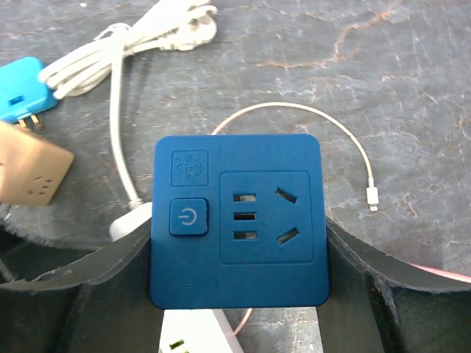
How far does the camera sit from the blue cube plug located at 17,96? A rough figure will do.
roughly 0.31 m

how far is the hand from the dark blue plug adapter located at 238,248 at the finger tips
A rough figure will do.
roughly 0.04 m

If the gripper were to line up with the blue cube plug located at 17,96, would it shift left or right?
left

whats the distance gripper tips -> the tan cube adapter located at 15,166
A rough figure will do.
roughly 0.21 m

